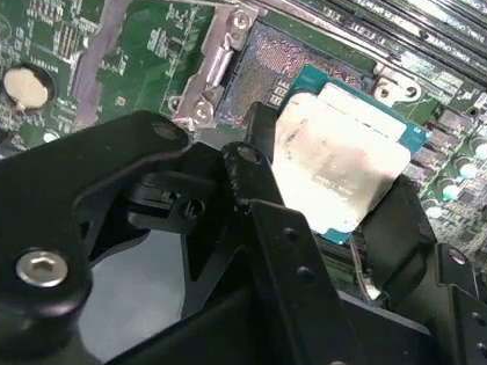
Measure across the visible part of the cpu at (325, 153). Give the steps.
Physical size ≈ 4.4 cm
Endpoints: (276, 122), (386, 191)
Size in pixels = sqrt((386 - 276)^2 + (191 - 122)^2) = 130 px
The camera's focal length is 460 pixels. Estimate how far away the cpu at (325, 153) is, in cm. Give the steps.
Distance = focal length * physical size / size in pixels = 460 * 4.4 / 130 = 15.6 cm
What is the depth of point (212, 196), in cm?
11.0
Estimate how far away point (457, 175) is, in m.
0.24
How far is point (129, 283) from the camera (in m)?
0.22
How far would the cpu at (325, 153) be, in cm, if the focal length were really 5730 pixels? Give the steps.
Distance = focal length * physical size / size in pixels = 5730 * 4.4 / 130 = 193.9 cm
